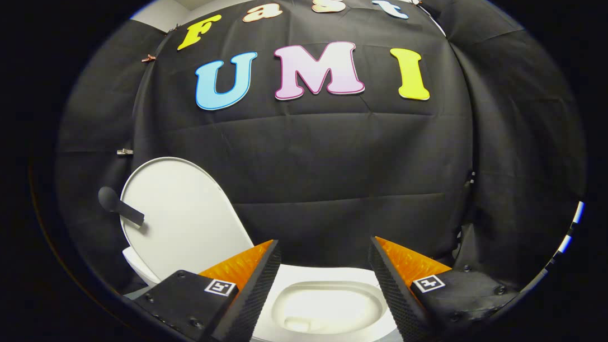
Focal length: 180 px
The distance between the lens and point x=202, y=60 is 678mm.
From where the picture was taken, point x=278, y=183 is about 759mm away.
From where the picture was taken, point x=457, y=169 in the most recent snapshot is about 658mm away.
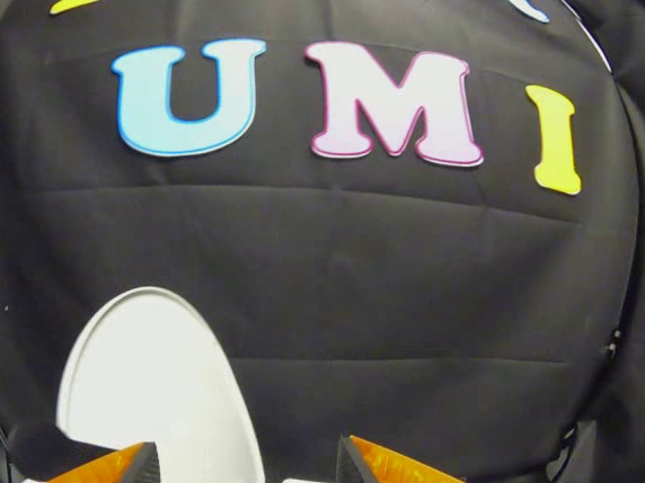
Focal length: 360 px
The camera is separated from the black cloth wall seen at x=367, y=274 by 754mm.
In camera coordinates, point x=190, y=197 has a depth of 702mm.
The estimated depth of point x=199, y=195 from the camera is 705mm.
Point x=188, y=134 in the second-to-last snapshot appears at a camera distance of 742mm.
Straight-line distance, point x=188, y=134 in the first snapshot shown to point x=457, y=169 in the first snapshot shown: 1366mm.
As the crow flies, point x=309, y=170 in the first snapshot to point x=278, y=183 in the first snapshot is 149mm.
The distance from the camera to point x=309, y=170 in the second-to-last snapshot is 740mm.
